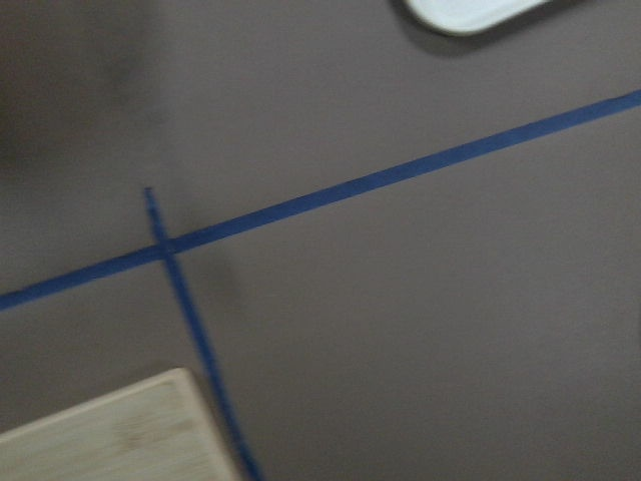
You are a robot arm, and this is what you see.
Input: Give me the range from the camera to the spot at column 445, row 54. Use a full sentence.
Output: The z-distance from the camera to the spot at column 445, row 54 is 29.0 centimeters.
